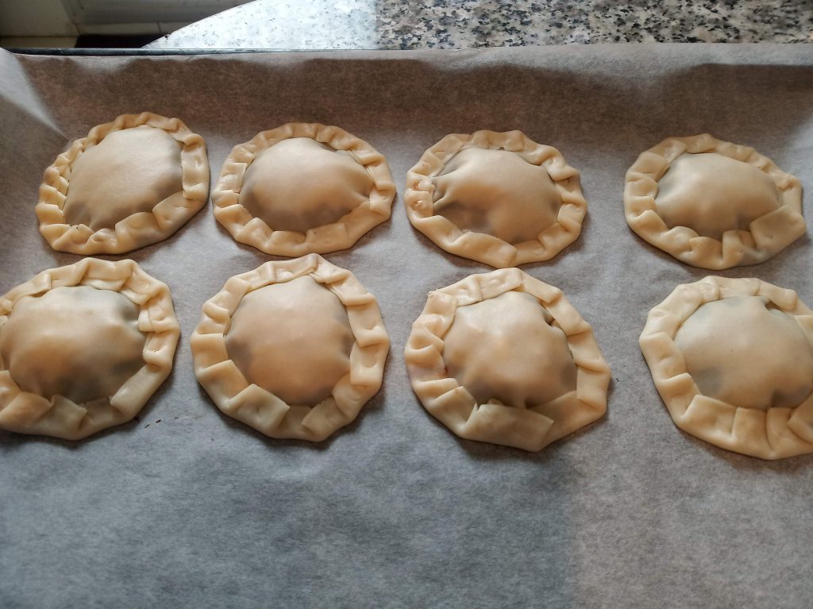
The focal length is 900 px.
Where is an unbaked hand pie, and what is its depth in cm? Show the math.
Position in the image: (506, 361)
Edges: (414, 324), (606, 402)
Apparent size = √((606 - 414)² + (402 - 324)²) = 207 px
Real size ≈ 9.3 cm
Depth = focal length × real size / apparent size = 900 × 9.3 / 207 = 40.4 cm
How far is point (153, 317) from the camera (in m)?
0.416
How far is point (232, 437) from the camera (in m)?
0.388
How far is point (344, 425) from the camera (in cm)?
39.2
